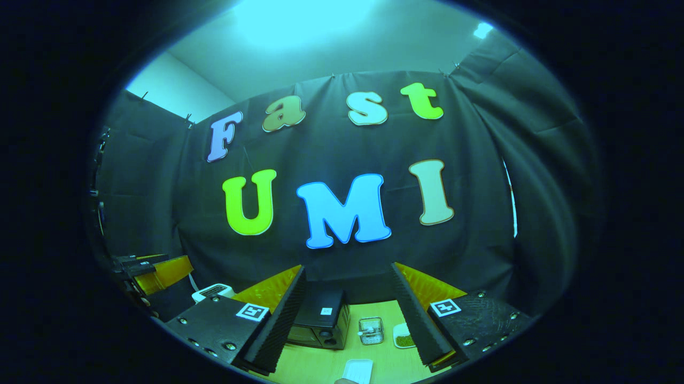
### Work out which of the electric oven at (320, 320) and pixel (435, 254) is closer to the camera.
the electric oven at (320, 320)

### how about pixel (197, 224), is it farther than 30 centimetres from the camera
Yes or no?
yes

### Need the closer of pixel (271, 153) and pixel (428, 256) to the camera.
pixel (428, 256)

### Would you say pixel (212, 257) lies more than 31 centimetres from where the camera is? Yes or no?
yes

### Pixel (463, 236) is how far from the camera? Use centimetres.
approximately 60 centimetres

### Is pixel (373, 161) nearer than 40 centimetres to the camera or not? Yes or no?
no

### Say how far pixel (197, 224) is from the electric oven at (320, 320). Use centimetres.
approximately 80 centimetres

